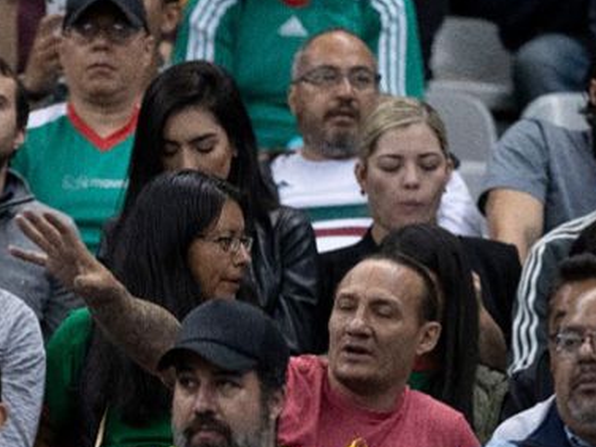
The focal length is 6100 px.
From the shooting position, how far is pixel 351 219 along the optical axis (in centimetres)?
1882

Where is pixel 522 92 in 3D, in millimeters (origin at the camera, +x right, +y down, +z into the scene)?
(812, -474, 22132)

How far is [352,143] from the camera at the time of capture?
19057 millimetres

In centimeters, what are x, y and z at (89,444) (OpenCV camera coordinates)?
(-55, 59, 1624)

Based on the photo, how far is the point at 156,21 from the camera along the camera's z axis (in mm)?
20444

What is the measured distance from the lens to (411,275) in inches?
613

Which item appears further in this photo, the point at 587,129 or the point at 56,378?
the point at 587,129

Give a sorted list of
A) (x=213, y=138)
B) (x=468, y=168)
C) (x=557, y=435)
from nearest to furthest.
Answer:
(x=557, y=435)
(x=213, y=138)
(x=468, y=168)

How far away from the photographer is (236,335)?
1434 centimetres

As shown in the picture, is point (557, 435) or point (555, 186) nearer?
point (557, 435)

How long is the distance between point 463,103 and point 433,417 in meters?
6.35

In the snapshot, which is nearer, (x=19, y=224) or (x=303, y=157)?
(x=19, y=224)

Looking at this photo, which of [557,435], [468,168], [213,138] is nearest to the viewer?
[557,435]

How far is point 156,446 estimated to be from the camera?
15.9 m

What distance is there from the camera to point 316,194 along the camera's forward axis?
1890cm

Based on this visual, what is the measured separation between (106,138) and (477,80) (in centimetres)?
485

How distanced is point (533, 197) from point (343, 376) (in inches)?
143

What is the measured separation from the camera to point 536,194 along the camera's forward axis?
61.7 feet

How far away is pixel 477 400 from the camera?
54.0ft

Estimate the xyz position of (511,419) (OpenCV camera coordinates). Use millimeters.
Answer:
(533, 489, 15262)

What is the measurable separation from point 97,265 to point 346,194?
3662mm

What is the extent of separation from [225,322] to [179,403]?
0.22 metres

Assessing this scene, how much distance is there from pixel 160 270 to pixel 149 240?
3.4 inches
